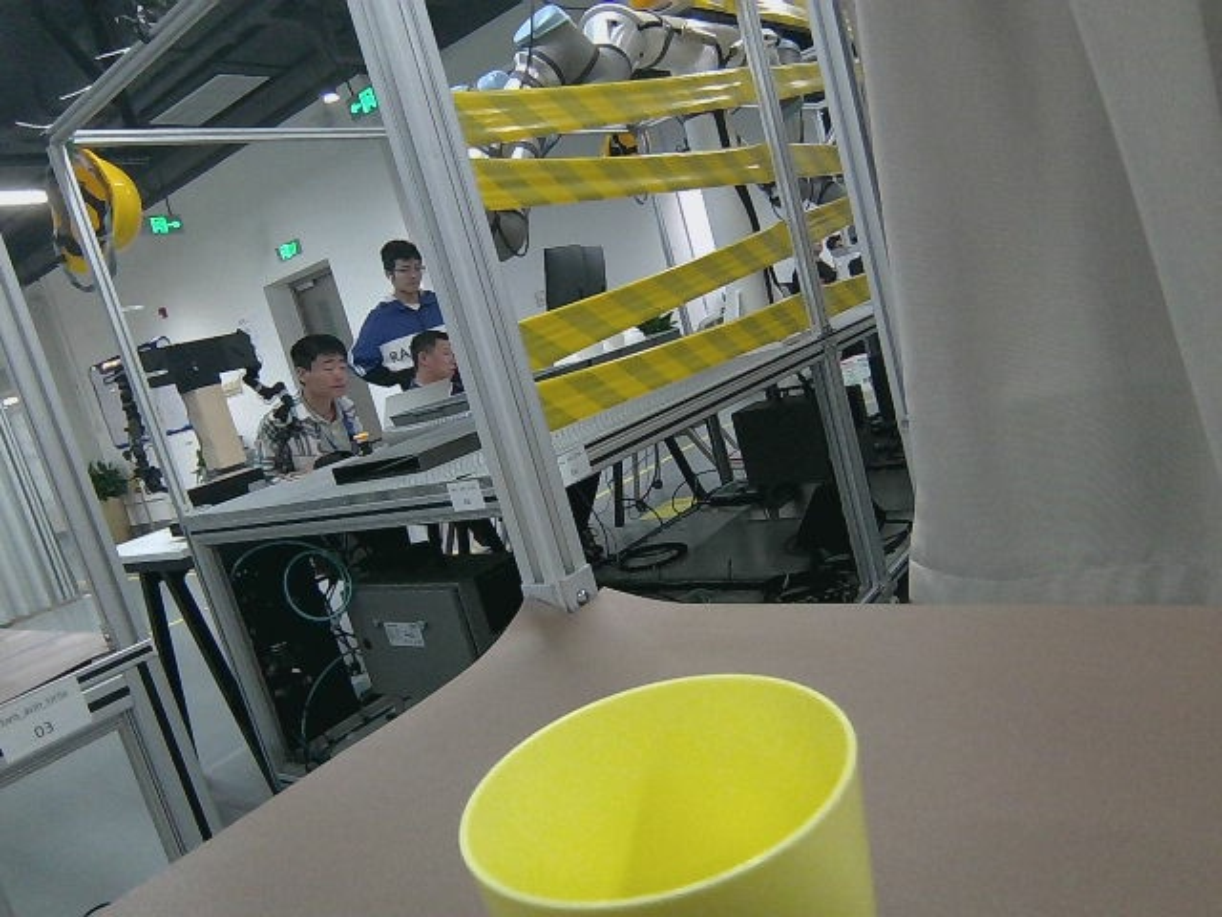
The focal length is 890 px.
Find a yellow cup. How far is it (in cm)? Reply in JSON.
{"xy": [684, 797], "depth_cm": 20.4}
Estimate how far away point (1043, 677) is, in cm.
33.3
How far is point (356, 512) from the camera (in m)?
1.711
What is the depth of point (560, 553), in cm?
53.1
